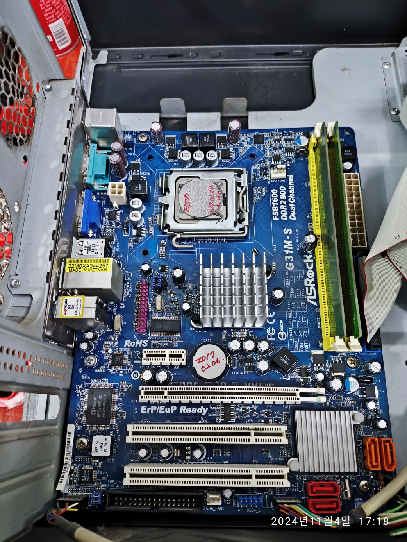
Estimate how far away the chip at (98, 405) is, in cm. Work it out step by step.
Opposite edges: (102, 387), (102, 428)
Physical span ≈ 2.4 cm
Span in pixels = 428 - 387 = 41 px
Focal length ≈ 390 px
Distance from the camera = focal length × physical span / span in pixels = 390 × 2.4 / 41 = 22.8 cm
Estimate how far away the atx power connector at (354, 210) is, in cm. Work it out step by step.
Opposite edges: (351, 172), (359, 248)
Physical span ≈ 4.9 cm
Span in pixels = √((359 - 351)² + (248 - 172)²) = 76 px
Distance from the camera = focal length × physical span / span in pixels = 390 × 4.9 / 76 = 25.1 cm
